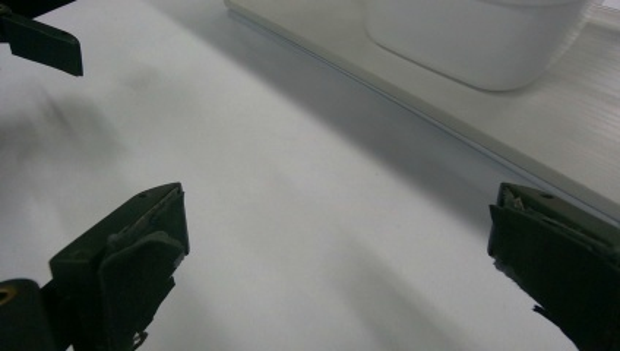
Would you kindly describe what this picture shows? A robot gripper's worn jaws are held over a smooth, pale surface, with a raised ledge and the lower part of a rounded object at the top right.
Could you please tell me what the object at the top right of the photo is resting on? It is resting on a pale, flat board or ledge.
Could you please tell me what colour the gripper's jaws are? The gripper's jaws are a very dark green, almost black.
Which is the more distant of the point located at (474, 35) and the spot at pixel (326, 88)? spot at pixel (326, 88)
